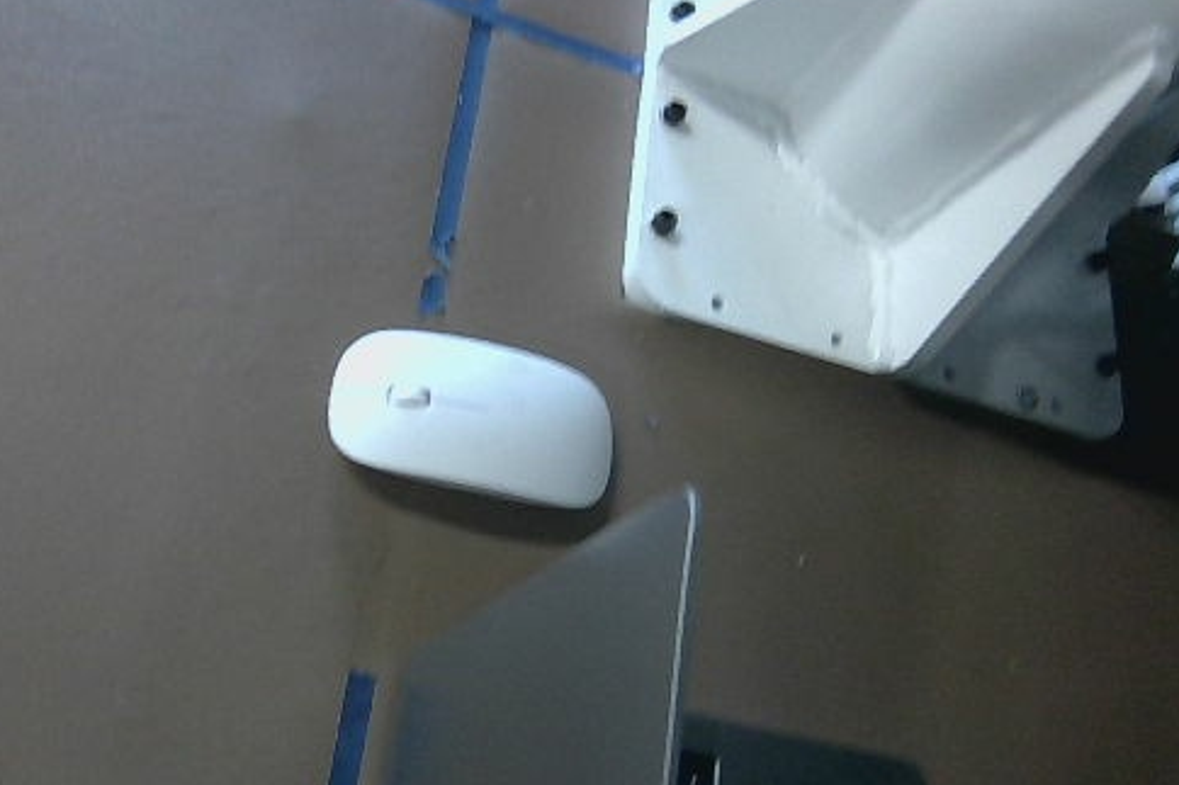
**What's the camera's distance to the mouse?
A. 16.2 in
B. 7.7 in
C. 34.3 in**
A

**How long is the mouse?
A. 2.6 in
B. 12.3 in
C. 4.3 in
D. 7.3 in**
C

